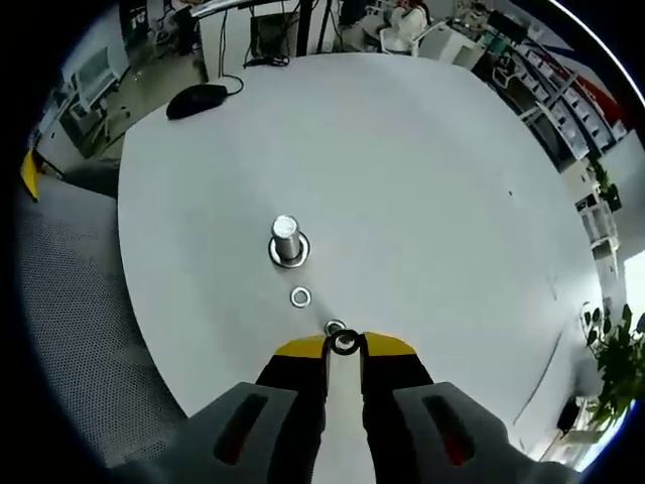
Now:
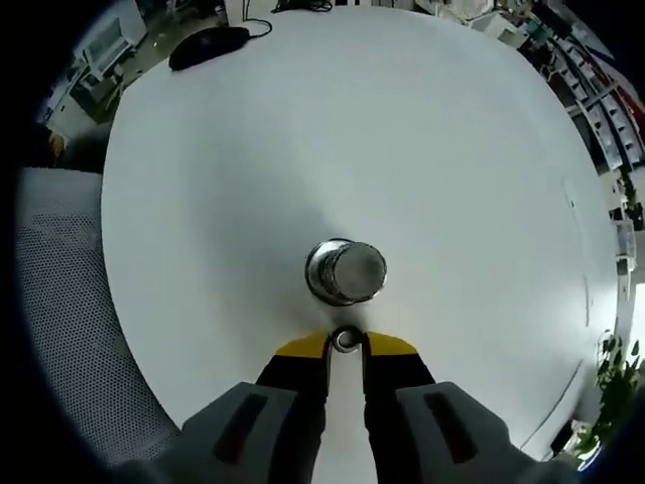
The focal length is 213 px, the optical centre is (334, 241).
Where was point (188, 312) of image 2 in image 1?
[185, 298]
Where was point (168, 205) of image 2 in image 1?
[170, 223]
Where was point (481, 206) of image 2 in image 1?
[405, 204]
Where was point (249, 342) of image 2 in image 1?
[229, 316]
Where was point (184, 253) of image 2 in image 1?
[183, 256]
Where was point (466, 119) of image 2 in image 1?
[393, 139]
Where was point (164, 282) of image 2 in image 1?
[167, 278]
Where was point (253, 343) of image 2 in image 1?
[232, 316]
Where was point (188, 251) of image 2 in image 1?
[186, 254]
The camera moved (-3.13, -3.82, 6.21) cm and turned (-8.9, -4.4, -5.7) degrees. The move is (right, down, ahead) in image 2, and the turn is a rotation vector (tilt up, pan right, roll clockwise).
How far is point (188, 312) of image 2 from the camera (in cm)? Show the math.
Same point in image 1: (185, 298)
Lens distortion: too large to triangulate
Depth: about 12.6 cm
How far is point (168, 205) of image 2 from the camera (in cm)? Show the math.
Same point in image 1: (170, 223)
Lens distortion: too large to triangulate
Depth: about 13.5 cm
